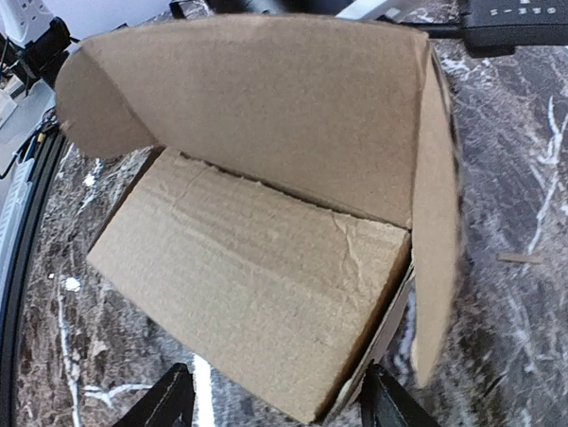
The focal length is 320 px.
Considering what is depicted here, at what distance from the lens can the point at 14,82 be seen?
0.694m

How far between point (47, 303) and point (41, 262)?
5.4 centimetres

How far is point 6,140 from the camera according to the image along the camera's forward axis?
482 mm

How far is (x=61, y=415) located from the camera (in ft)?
0.608

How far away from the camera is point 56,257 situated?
269 mm

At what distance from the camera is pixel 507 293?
0.503 ft

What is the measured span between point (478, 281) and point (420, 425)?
0.436ft

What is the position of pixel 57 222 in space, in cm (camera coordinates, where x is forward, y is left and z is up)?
(29.3, 24.7, -0.9)

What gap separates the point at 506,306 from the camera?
0.150 meters

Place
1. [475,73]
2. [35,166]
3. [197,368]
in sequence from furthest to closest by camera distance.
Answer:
[35,166] → [475,73] → [197,368]

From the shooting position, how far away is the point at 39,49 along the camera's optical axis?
339mm

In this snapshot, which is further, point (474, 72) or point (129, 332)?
point (474, 72)

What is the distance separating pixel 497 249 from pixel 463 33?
13.3cm

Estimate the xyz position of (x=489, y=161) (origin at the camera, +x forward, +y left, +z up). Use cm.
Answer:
(19.5, -14.4, 3.7)

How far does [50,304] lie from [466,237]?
0.345 metres

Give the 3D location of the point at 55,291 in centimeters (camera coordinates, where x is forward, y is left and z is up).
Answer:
(24.8, 21.6, -7.3)

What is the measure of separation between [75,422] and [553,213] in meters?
0.380

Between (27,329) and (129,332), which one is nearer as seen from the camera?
(129,332)

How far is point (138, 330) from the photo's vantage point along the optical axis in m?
0.206

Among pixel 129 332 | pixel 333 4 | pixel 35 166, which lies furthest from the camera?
pixel 35 166

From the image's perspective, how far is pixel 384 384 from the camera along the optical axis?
7.7 centimetres

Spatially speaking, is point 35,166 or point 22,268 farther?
point 35,166

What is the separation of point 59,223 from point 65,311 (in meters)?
0.107
